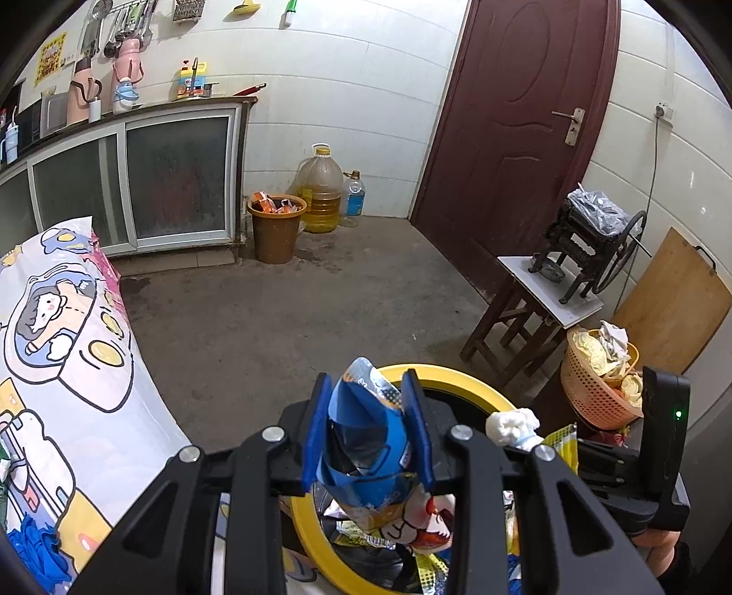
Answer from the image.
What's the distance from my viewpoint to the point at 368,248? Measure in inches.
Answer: It's 61.6 in away.
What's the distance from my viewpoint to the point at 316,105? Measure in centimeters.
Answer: Depth: 127.0 cm.
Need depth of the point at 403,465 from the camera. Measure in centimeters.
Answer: Somewhere near 8.7 cm.
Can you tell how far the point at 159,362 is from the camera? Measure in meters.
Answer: The depth is 0.743 m.
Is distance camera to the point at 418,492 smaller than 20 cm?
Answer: yes
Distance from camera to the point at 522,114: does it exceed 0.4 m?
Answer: yes
